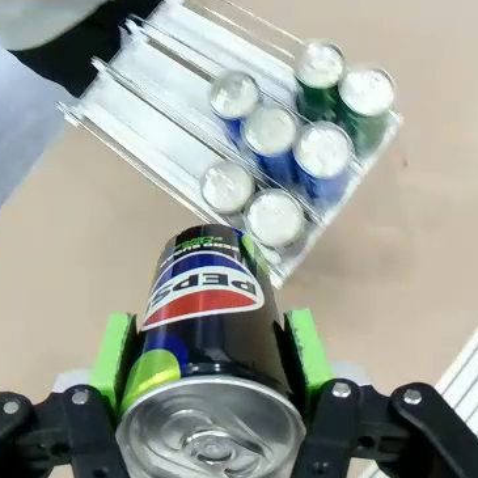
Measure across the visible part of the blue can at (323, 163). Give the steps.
Real span ≈ 4.9 cm
Edge pixels: (296, 163), (351, 163)
Apparent span = 351 - 296 = 55 px
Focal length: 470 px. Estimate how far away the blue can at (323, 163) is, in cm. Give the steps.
Depth = focal length · real span / apparent span = 470 · 4.9 / 55 = 41.9 cm
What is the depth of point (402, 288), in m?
0.496
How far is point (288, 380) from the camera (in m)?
0.116
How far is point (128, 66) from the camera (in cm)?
64.5
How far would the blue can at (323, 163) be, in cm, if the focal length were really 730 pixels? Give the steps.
Depth = focal length · real span / apparent span = 730 · 4.9 / 55 = 65.0 cm
